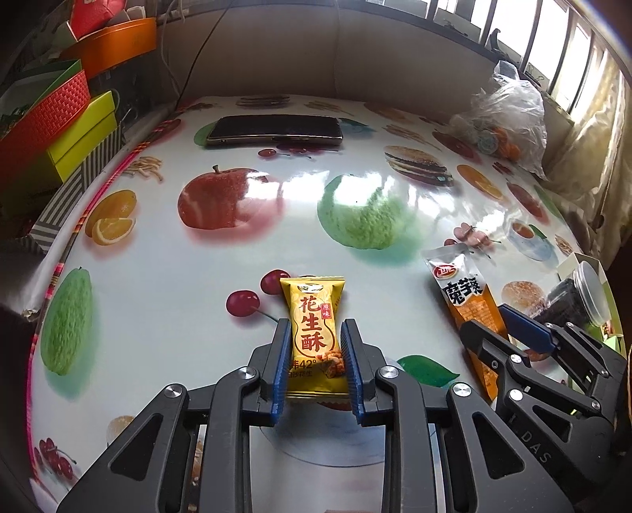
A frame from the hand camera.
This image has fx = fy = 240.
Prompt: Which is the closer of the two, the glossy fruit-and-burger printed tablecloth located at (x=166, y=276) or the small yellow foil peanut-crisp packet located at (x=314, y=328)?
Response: small yellow foil peanut-crisp packet

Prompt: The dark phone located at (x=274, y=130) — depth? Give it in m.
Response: 0.25

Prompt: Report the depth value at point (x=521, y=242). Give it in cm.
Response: 21

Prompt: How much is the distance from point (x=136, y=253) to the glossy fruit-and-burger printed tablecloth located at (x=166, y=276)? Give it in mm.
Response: 40

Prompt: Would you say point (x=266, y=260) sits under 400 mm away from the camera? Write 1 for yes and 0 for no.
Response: 1

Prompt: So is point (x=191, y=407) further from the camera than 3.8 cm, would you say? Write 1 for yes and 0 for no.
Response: 1

